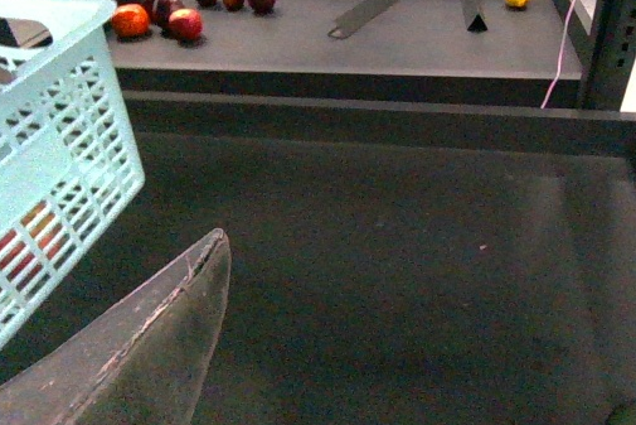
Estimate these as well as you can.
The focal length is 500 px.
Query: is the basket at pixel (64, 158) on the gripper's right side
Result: nope
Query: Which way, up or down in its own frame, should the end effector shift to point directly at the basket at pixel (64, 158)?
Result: Go down.
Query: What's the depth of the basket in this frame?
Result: Estimated at 16.7 in.
